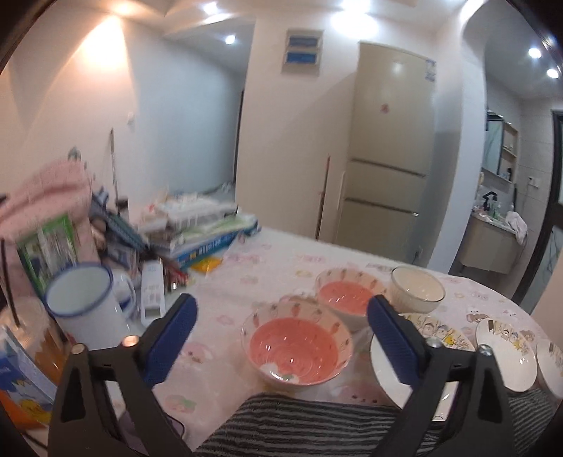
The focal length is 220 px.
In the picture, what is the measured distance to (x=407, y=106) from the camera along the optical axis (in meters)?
0.95

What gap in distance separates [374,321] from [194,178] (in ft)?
11.30

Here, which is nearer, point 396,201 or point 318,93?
point 396,201

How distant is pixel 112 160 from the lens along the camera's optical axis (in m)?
1.57

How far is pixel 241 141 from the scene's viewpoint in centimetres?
177.2

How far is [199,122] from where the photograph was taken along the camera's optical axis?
2.81m

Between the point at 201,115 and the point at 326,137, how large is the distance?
2257mm

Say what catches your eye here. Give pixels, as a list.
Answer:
- striped cloth (317, 422)

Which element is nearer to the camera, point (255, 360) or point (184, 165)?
point (255, 360)

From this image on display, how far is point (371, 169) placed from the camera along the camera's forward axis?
116.4cm

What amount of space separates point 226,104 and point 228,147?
0.83 metres

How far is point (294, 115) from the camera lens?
1587mm

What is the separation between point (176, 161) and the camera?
102.18 inches

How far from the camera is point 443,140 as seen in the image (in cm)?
121.0

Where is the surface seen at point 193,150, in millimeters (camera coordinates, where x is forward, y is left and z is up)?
(2899, 1307, 1273)

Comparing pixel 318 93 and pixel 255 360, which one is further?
pixel 318 93

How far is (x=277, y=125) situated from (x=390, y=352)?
185.1 cm

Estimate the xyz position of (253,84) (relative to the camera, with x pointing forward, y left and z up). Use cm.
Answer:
(155.2, 23.6, 132.0)
